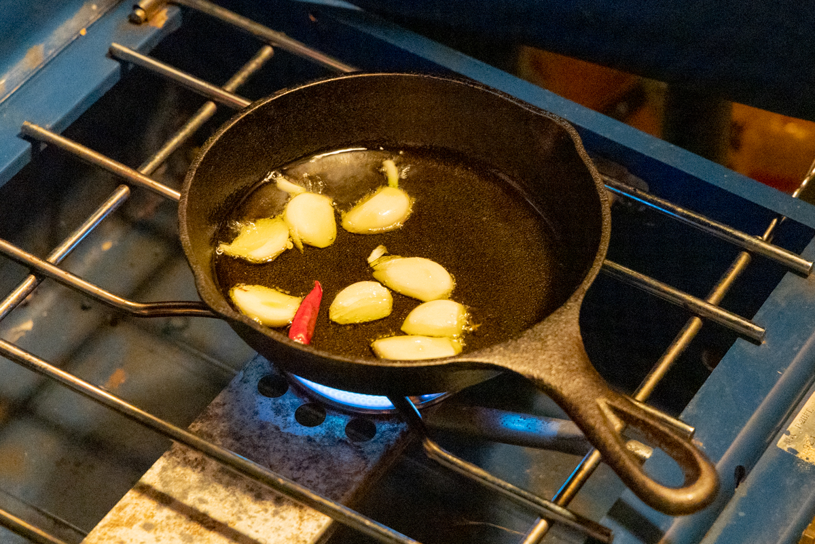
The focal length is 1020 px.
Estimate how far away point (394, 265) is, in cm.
47.1
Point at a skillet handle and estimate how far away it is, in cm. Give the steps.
Pixel: (610, 424)
Edges: (547, 362), (705, 506)
Span in pixels = √((705 - 547)² + (506 - 362)²) = 214 px
True span ≈ 7.9 cm
Distance = focal length × true span / span in pixels = 1020 × 7.9 / 214 = 37.7 cm
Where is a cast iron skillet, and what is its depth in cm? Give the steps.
Pixel: (513, 171)
Edges: (252, 106), (717, 481)
Span in pixels = √((717 - 252)² + (481 - 106)²) = 597 px
True span ≈ 28.3 cm
Distance = focal length × true span / span in pixels = 1020 × 28.3 / 597 = 48.4 cm
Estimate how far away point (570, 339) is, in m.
0.40
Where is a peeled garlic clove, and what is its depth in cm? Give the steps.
Pixel: (415, 347)
Edges: (371, 347), (460, 347)
Span in pixels = 460 - 371 = 89 px
True span ≈ 3.8 cm
Distance = focal length × true span / span in pixels = 1020 × 3.8 / 89 = 43.6 cm
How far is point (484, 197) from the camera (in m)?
0.51
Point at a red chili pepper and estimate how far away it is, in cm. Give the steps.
Pixel: (306, 315)
Edges: (297, 341), (318, 281)
Span in pixels = √((318 - 297)² + (341 - 281)²) = 64 px
True span ≈ 2.8 cm
Distance = focal length × true span / span in pixels = 1020 × 2.8 / 64 = 44.6 cm
